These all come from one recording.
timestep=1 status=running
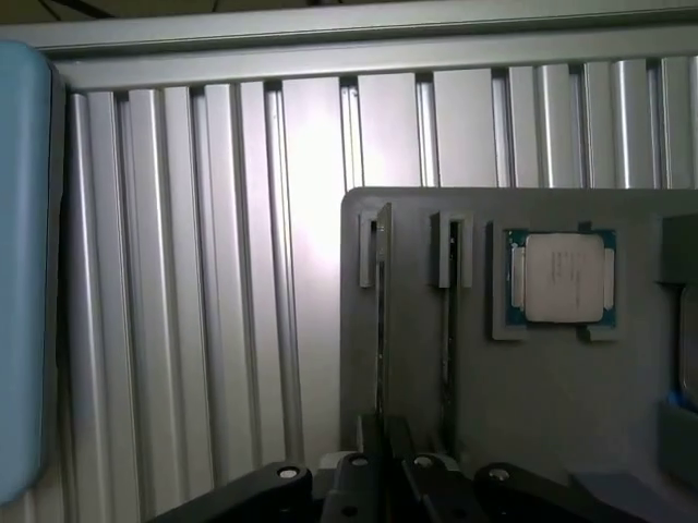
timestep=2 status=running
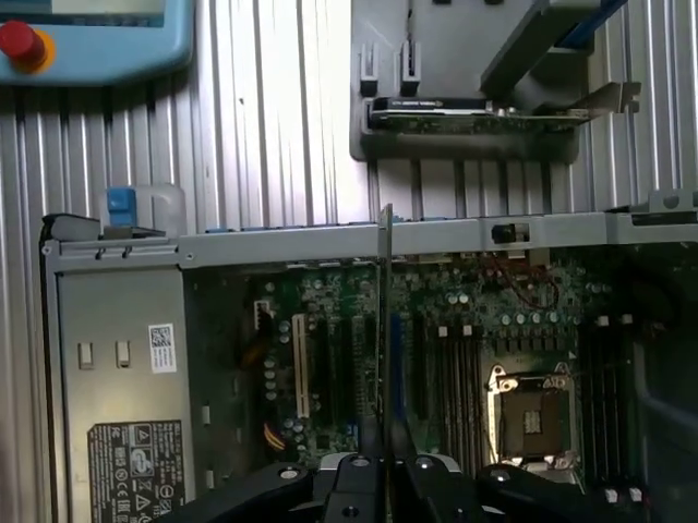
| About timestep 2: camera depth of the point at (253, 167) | 39.4 cm |
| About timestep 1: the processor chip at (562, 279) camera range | 20.2 cm |
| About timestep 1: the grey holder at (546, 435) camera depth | 21.6 cm |
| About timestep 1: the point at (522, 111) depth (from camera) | 22.5 cm |
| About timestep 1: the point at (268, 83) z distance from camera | 22.8 cm |
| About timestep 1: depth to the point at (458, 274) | 19.4 cm |
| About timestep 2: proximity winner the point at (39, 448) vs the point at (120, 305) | the point at (120, 305) |
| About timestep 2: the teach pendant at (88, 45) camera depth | 35.3 cm |
